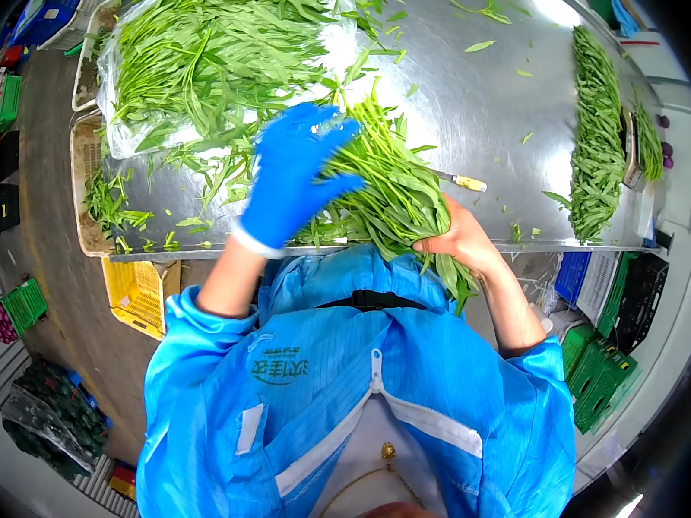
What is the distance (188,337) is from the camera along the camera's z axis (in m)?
0.257

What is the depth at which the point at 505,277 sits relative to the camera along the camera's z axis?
30.8 cm

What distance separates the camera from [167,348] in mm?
253

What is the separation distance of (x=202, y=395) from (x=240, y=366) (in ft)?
0.228

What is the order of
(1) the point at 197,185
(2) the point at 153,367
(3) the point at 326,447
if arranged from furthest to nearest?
(1) the point at 197,185 > (2) the point at 153,367 > (3) the point at 326,447

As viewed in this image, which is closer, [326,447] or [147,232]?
[326,447]

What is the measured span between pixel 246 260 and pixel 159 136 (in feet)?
1.419

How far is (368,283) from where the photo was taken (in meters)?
0.365

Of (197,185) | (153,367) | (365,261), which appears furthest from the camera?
(197,185)

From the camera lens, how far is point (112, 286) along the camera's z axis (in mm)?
989

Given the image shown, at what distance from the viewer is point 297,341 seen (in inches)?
9.40

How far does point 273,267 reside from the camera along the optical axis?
683 mm

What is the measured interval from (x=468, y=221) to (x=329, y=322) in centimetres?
21.9

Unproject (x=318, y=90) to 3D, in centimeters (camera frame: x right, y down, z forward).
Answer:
(-4.7, -33.1, 44.4)

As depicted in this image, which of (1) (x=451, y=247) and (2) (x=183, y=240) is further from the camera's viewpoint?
(2) (x=183, y=240)

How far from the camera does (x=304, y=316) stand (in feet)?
0.885

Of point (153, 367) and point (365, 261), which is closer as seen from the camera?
point (153, 367)

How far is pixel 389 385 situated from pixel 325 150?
226 mm

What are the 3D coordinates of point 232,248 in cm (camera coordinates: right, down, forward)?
(-12.3, -1.1, 27.0)

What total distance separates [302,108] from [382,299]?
393mm

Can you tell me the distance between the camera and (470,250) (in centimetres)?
31.1

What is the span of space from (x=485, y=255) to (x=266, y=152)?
28.8 centimetres

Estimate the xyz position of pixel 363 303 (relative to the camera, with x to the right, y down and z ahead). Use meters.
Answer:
(0.022, 0.054, 0.320)
